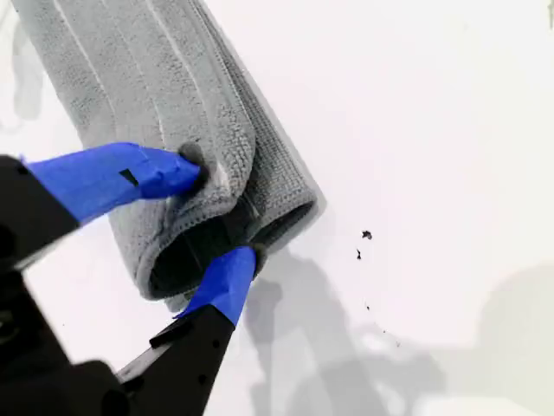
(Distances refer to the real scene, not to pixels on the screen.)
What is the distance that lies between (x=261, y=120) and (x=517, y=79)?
0.090m

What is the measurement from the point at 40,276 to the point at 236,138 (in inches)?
9.34

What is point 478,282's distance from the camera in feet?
0.456

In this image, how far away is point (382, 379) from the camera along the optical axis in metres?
0.158

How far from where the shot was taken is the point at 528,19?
12.5cm

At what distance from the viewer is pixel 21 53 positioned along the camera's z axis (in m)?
0.315

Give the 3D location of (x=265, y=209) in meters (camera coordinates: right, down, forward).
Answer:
(-0.006, 0.001, 0.150)

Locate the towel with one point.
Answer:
[148,94]

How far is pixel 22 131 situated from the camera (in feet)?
1.027

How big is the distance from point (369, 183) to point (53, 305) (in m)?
0.253

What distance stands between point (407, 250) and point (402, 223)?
1.1cm

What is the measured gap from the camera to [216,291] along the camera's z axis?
11.3 centimetres

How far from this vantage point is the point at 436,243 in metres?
0.146

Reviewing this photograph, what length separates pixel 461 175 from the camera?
14.0 cm

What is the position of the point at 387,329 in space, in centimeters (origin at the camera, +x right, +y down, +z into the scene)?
(4.3, 4.9, 15.7)

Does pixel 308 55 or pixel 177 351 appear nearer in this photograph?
pixel 177 351

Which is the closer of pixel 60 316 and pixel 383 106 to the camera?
pixel 383 106

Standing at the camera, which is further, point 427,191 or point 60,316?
point 60,316
